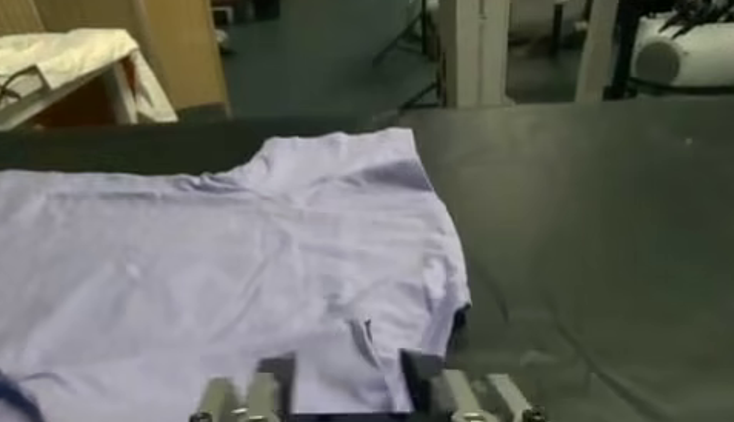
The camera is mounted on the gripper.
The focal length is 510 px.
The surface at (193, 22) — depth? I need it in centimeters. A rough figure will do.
The surface at (193, 22) sits about 248 centimeters away.
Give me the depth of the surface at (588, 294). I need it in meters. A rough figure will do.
I'd estimate 0.31 meters.
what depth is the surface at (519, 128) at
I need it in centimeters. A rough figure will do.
About 50 centimeters.
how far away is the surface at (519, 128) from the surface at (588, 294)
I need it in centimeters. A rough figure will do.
Around 23 centimeters, point to point.
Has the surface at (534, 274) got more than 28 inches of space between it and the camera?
No.
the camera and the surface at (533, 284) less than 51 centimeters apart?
Yes.
